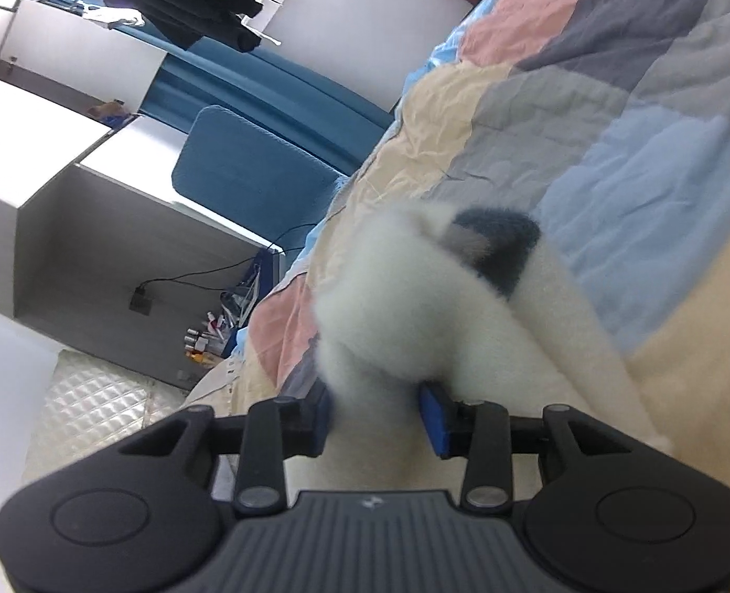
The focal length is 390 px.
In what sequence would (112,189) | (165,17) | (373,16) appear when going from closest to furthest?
(165,17)
(112,189)
(373,16)

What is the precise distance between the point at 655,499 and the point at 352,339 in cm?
9.3

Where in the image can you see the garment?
(552, 345)

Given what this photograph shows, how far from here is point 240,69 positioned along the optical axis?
1.767 metres

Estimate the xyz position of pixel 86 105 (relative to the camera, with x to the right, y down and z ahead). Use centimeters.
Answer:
(-152.7, -103.5, 150.9)

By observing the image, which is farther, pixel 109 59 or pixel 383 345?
pixel 109 59

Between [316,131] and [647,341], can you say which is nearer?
[647,341]

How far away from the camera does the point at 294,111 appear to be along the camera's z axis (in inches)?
75.22

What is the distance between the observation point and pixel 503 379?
11.4 cm

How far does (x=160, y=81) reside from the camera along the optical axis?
1690 mm

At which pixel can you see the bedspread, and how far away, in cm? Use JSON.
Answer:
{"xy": [657, 167], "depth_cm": 19.6}

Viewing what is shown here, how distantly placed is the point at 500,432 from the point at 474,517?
3.0cm

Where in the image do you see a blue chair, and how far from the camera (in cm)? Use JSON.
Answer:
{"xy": [253, 172], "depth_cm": 132.5}

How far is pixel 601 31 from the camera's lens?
0.251 m

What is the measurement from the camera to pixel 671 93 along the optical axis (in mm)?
193

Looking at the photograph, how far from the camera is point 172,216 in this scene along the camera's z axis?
134.4cm

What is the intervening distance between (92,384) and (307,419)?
1348 millimetres

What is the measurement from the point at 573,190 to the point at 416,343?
0.224 meters

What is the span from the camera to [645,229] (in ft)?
0.645

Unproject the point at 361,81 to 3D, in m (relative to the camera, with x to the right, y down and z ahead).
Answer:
(-0.027, -1.274, 2.041)
